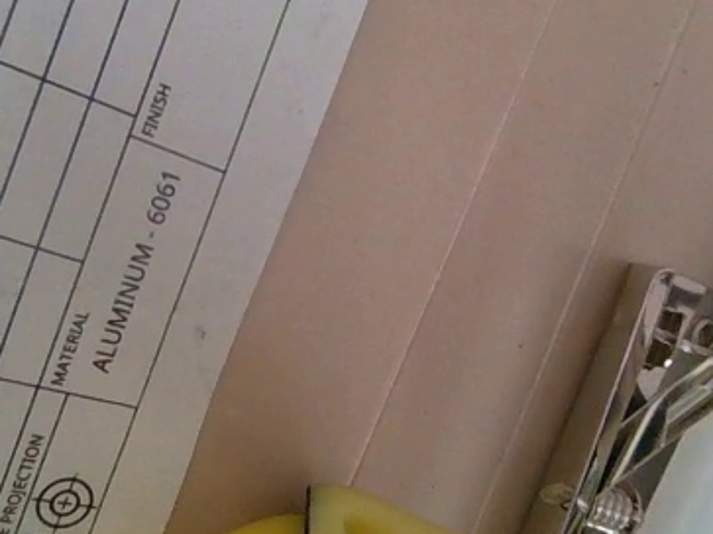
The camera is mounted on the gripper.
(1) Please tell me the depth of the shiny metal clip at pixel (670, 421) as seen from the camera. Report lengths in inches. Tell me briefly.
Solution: Looking through the camera, the shiny metal clip at pixel (670, 421) is about 4.4 inches away.
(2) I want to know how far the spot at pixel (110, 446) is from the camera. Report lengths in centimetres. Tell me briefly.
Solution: Looking through the camera, the spot at pixel (110, 446) is about 7.7 centimetres away.
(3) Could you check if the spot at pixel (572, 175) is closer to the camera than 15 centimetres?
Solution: Yep
